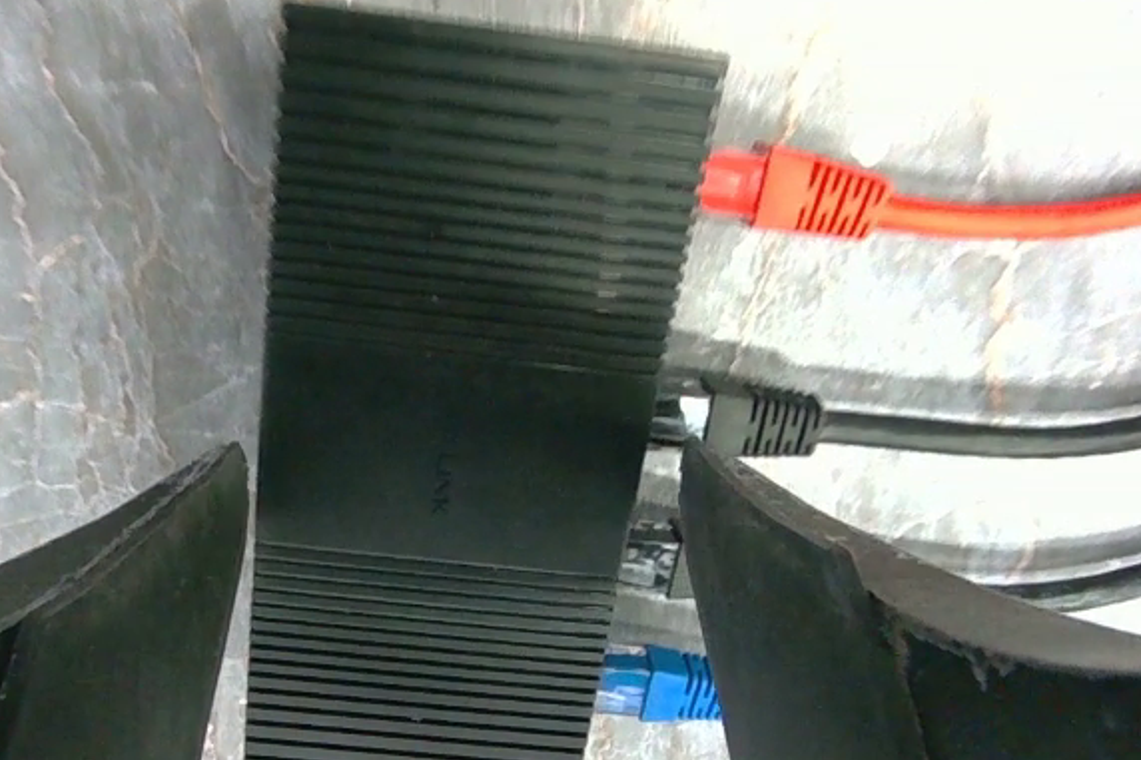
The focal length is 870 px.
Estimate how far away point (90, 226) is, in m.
0.16
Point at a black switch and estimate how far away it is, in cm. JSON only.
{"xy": [475, 413], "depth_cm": 14.3}
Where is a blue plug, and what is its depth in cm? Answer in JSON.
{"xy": [657, 685], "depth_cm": 17.2}
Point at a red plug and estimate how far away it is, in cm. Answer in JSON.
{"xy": [794, 194], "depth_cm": 14.2}
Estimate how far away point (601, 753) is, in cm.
20.0
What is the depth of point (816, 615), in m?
0.09
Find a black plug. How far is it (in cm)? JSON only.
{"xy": [759, 417], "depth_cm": 15.5}
